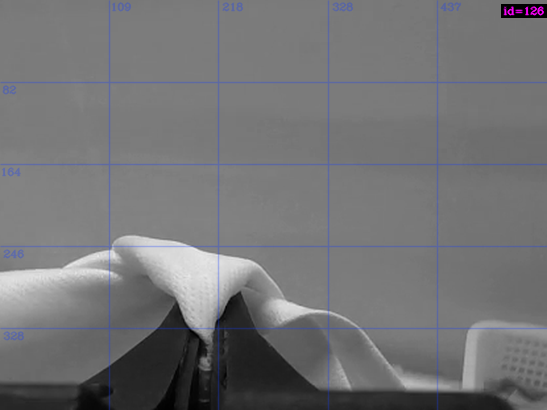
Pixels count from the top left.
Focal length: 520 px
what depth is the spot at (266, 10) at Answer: Approx. 59.9 cm.
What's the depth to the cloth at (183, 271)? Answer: Approx. 12.9 cm.
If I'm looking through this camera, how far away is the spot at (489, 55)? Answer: Approx. 55.6 cm.
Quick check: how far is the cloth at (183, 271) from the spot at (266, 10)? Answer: Approx. 52.6 cm.
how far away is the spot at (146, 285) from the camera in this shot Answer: Approx. 14.4 cm.
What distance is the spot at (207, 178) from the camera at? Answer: Approx. 72.4 cm.
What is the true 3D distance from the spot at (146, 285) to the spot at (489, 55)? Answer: Approx. 51.6 cm.
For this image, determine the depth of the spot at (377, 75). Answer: Approx. 59.6 cm.
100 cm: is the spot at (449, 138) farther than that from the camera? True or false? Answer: False.
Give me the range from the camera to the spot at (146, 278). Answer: Approx. 14.3 cm.
